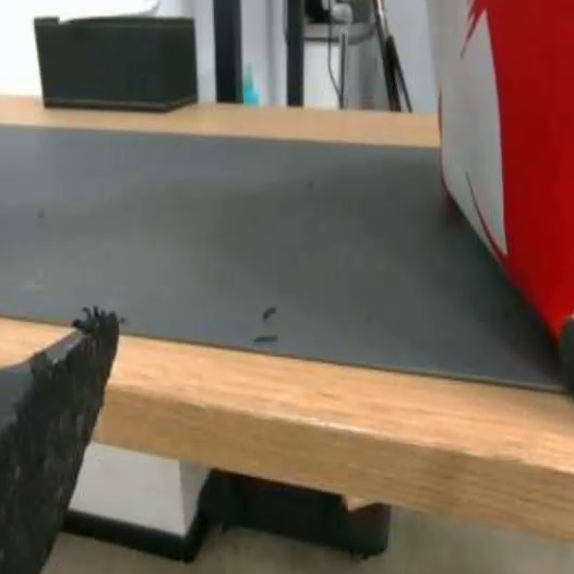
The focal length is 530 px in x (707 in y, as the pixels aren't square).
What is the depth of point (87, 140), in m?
0.61
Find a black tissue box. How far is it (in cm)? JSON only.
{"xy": [97, 61], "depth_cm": 75.4}
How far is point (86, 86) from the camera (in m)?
0.77
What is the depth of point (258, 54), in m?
1.34
